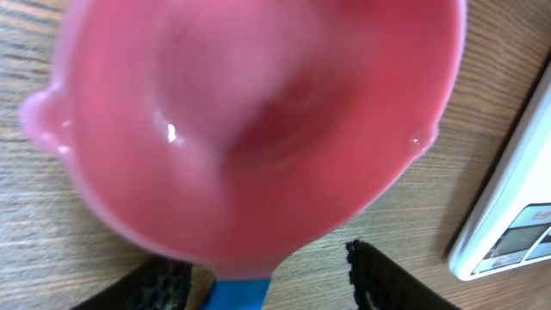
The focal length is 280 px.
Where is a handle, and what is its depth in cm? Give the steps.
Position in the image: (234, 295)
Opposite edges: (209, 294), (266, 294)
Span in the image = 266 - 209 = 57 px
Real span: about 1.6 cm
Distance = focal length * real span / span in the image = 280 * 1.6 / 57 = 7.9 cm
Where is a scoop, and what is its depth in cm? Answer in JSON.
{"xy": [234, 116], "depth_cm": 8.3}
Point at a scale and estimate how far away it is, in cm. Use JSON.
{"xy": [504, 239], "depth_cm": 15.9}
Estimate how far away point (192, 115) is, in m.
0.078
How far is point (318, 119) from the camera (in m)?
0.087
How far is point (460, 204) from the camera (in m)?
0.162
